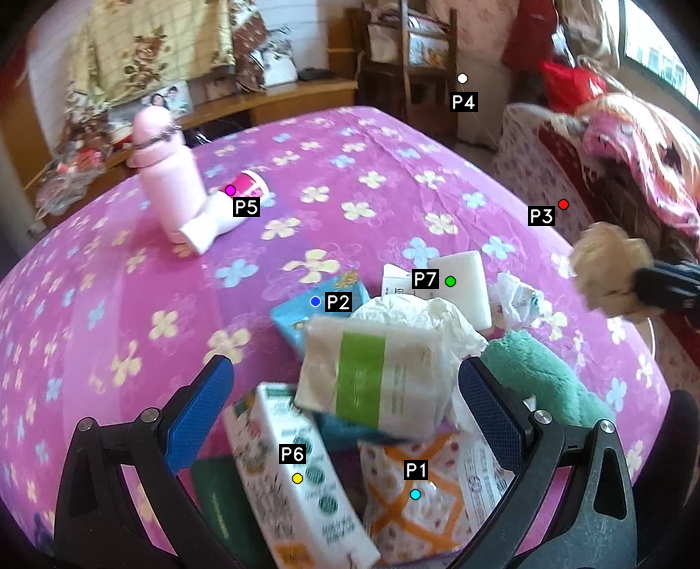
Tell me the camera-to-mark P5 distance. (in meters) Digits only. 0.264
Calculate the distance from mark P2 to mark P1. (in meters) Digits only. 0.145
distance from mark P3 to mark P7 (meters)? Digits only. 0.796
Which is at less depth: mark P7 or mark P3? mark P7
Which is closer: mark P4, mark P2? mark P2
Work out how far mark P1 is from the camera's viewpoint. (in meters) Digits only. 0.107
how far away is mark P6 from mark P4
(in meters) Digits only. 1.765
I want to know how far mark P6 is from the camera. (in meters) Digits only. 0.101
